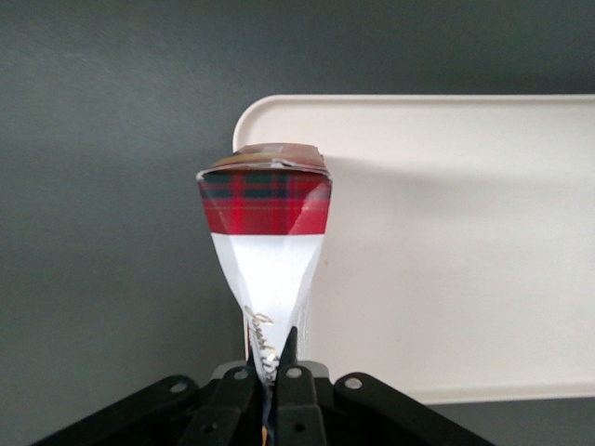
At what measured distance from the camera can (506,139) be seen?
0.258m

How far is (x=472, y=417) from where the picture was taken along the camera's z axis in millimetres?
319

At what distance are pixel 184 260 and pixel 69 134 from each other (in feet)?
0.375

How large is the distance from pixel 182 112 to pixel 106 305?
154mm

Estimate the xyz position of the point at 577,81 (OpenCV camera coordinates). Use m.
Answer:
(0.195, -0.103, 0.252)

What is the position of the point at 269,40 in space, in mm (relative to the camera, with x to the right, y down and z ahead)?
(-20, -123, 235)

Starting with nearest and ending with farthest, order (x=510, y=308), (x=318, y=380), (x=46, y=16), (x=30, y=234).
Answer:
(x=318, y=380), (x=46, y=16), (x=30, y=234), (x=510, y=308)

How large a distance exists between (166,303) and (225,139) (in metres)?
0.130

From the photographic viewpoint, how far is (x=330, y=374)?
297 mm

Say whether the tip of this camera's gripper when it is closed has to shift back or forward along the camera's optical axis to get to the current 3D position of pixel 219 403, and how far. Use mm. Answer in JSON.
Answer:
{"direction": "back", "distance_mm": 67}

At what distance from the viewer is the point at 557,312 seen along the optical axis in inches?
11.66

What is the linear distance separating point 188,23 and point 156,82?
0.042m

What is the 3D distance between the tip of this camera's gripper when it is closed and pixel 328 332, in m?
0.132

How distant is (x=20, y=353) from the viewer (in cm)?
27.6

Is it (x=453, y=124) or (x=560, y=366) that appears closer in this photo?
(x=453, y=124)

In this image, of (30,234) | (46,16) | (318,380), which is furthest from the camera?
(30,234)

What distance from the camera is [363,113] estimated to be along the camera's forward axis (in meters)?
0.248

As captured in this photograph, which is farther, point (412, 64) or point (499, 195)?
point (499, 195)

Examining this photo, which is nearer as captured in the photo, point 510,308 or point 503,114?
point 503,114

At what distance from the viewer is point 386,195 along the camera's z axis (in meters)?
0.262

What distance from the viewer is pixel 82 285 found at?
266 millimetres

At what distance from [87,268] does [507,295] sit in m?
0.325

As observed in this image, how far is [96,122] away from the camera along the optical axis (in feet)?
0.786

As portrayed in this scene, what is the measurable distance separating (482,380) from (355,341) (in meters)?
0.120

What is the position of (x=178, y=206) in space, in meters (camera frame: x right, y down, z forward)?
(-0.087, -0.015, 0.256)

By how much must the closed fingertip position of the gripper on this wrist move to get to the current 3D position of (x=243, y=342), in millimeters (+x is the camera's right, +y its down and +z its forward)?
(-33, 39, 123)

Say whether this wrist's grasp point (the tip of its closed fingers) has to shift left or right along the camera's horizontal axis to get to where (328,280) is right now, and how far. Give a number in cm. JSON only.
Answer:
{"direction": "right", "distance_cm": 3.4}
